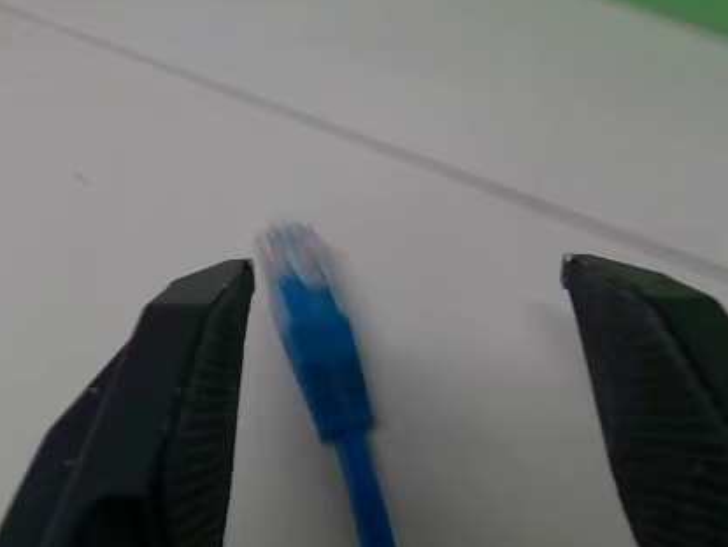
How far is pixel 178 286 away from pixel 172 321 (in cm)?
1.1

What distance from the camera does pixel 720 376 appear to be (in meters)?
0.068

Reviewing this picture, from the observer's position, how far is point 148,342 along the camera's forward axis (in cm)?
7.3

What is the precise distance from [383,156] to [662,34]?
0.106m

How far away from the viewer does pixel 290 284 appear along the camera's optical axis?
13.4 cm

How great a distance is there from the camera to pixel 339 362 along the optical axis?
4.83 inches

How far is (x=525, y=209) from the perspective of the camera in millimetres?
157

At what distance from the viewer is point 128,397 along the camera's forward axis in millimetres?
67

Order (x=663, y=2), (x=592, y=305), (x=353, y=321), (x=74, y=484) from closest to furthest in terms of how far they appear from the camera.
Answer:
(x=74, y=484)
(x=592, y=305)
(x=353, y=321)
(x=663, y=2)

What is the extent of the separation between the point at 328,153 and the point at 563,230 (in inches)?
2.22

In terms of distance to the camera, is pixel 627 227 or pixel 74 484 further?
pixel 627 227

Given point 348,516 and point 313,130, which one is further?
point 313,130

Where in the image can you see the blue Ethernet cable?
(323, 360)

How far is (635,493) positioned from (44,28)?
186mm

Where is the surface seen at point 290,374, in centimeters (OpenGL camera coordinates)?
(-1.3, -1.8, -12.5)

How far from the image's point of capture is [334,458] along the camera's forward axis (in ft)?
0.378

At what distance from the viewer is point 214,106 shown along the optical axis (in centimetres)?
17.1

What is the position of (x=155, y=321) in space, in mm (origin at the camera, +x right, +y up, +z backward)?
(-23, -5, -76)
